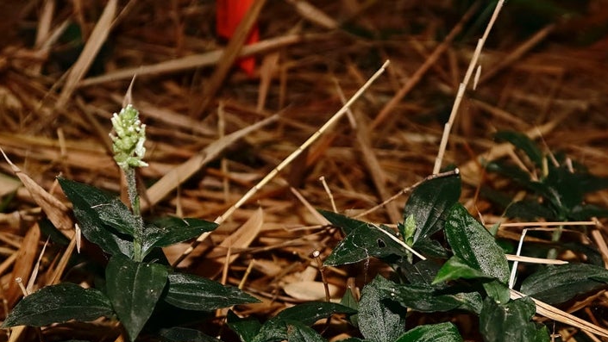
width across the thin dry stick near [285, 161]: 0.002 m
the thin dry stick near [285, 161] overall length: 0.105 m
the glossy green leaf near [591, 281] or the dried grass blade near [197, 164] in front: the glossy green leaf
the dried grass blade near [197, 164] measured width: 0.006 m
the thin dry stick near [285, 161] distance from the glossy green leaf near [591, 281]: 0.119 m
